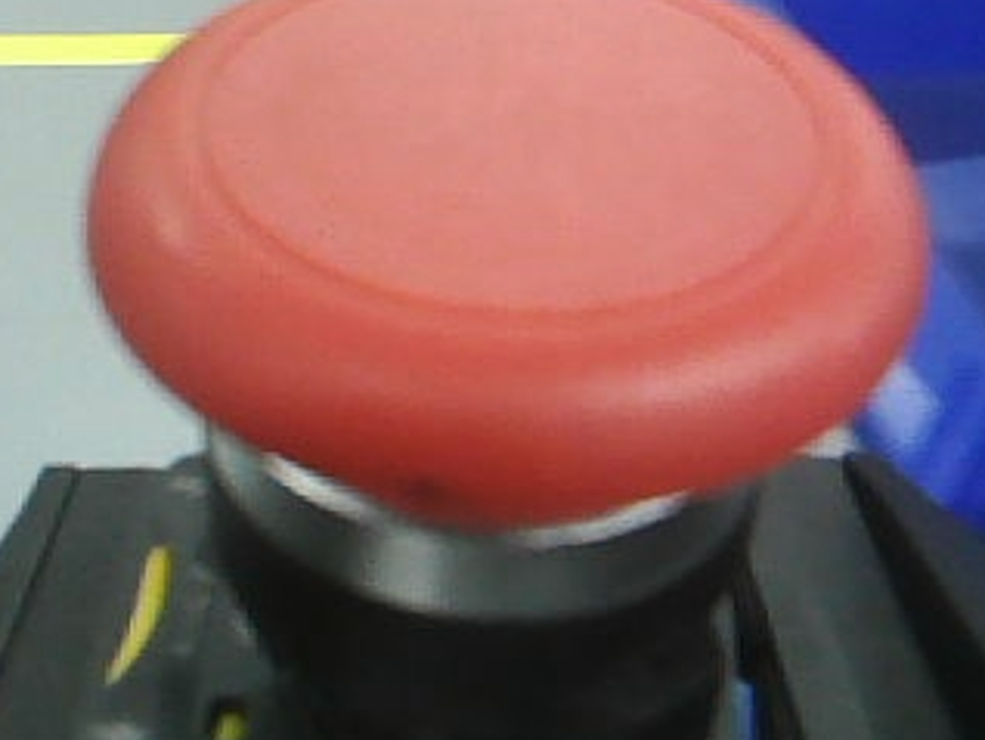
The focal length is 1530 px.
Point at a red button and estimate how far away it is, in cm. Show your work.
Pixel: (509, 236)
Opposite edges: (91, 238), (924, 238)
Apparent size = 924 - 91 = 833 px
True size ≈ 4.7 cm
Distance from the camera = focal length · true size / apparent size = 1530 · 4.7 / 833 = 8.6 cm
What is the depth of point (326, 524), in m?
0.08
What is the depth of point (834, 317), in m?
0.08
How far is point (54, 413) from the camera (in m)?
1.36
